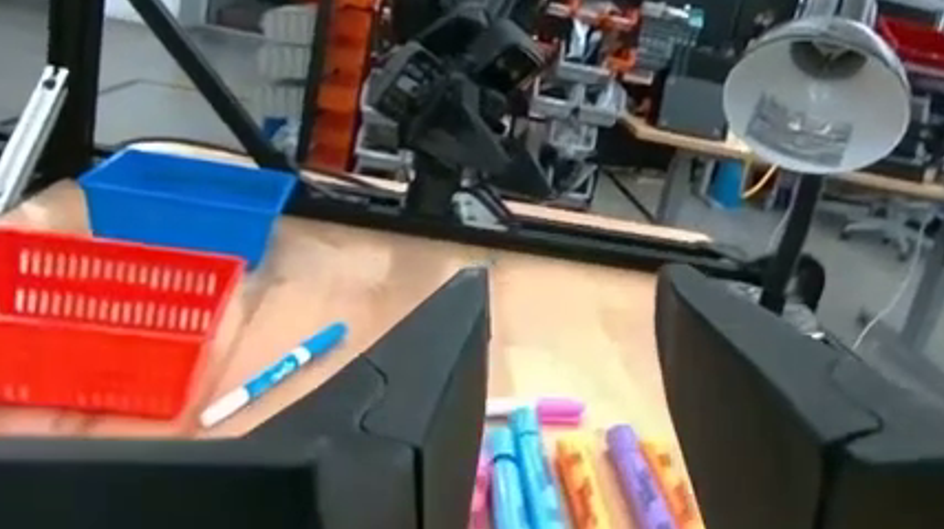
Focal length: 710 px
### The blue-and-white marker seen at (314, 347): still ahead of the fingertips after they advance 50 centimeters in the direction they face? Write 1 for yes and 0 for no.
0

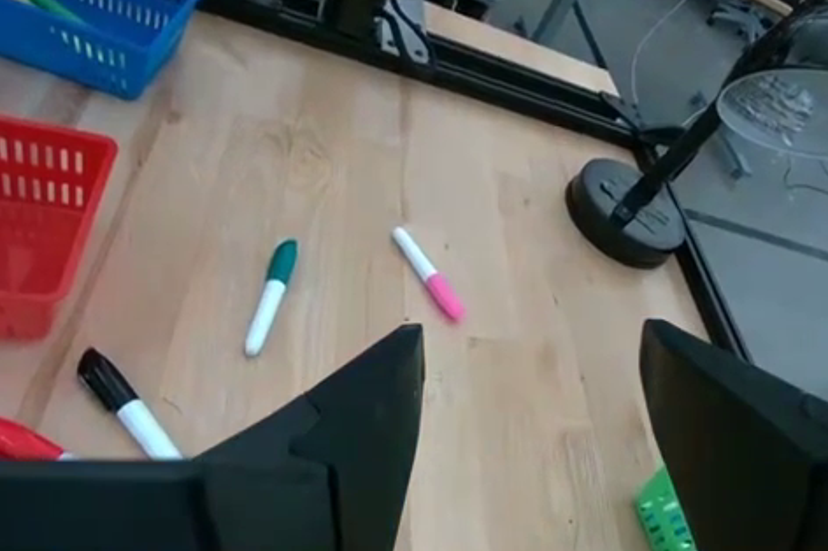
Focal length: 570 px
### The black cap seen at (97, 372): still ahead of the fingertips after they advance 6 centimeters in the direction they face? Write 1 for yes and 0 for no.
1

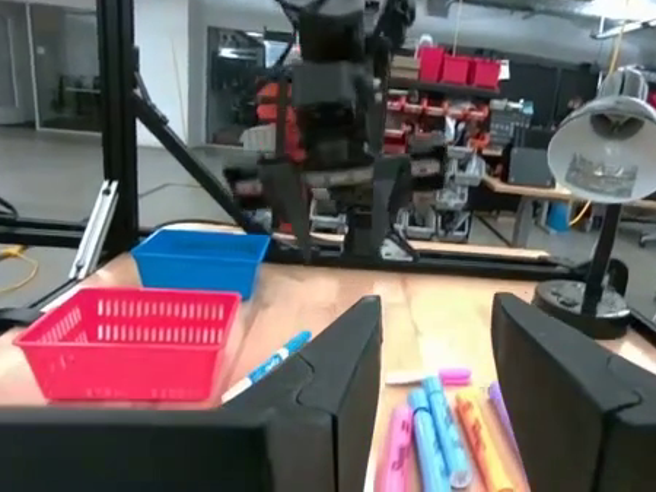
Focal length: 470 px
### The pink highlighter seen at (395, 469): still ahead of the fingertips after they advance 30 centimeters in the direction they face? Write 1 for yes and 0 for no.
0

